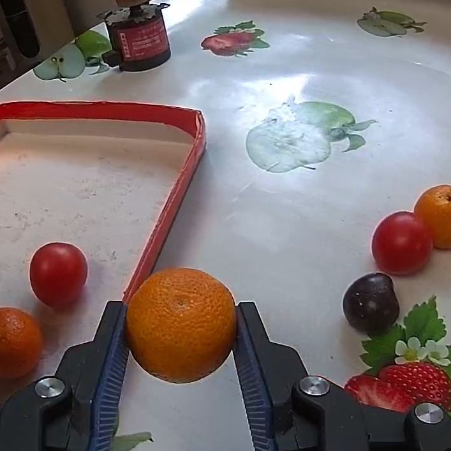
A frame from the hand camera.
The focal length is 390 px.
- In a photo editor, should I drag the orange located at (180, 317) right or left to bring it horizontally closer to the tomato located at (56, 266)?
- Left
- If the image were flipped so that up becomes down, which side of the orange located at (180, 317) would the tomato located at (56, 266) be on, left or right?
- Left
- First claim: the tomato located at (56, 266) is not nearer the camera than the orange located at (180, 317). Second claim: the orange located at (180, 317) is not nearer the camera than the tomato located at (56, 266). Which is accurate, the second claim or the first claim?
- The first claim
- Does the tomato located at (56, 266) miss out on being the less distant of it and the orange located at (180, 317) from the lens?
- Yes
